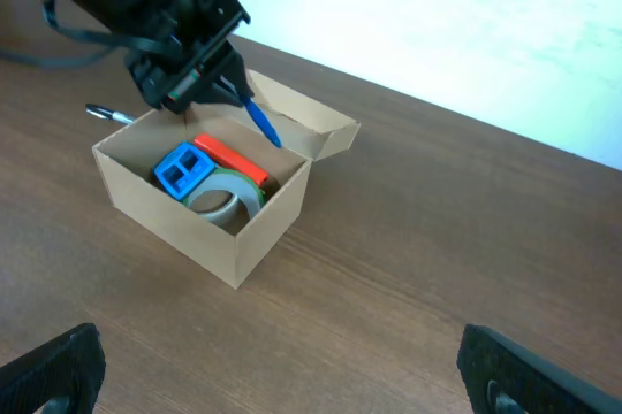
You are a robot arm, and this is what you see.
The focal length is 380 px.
**how far till the fingertips are even with the blue block
I need it in centimeters. No need to be exact. Number only.**
32

**How should I move, left or right, to get my gripper in line with the blue block?**
left

